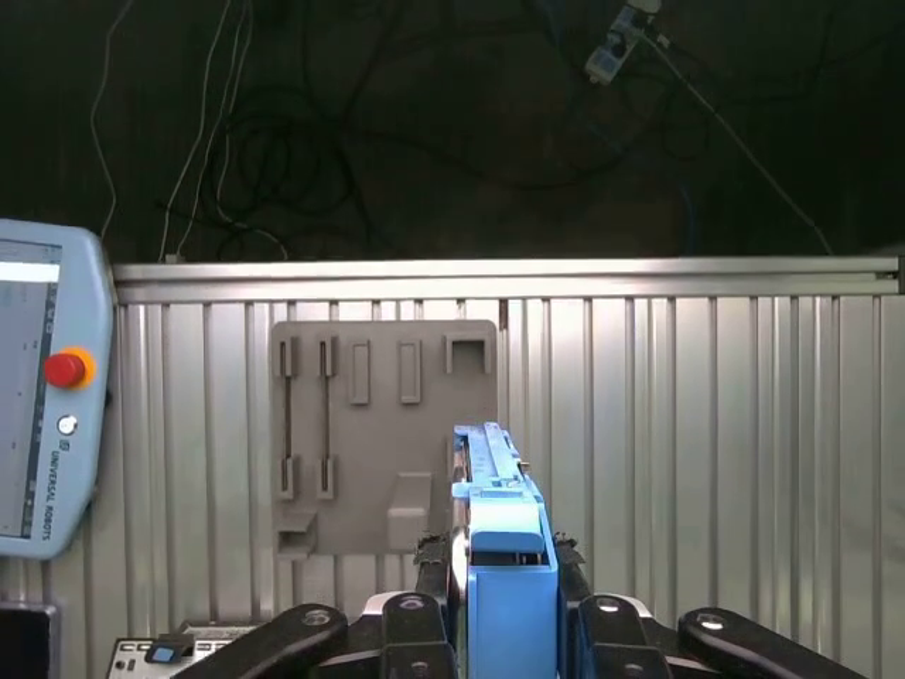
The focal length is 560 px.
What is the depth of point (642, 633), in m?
0.105
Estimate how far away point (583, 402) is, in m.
0.531
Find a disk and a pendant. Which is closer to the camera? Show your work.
Disk: pixel (502, 545), depth ≈ 13.4 cm
Pendant: pixel (44, 425), depth ≈ 48.8 cm
Compare the depths: 13.4 < 48.8
Closer to the camera: disk
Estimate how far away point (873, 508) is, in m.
0.536
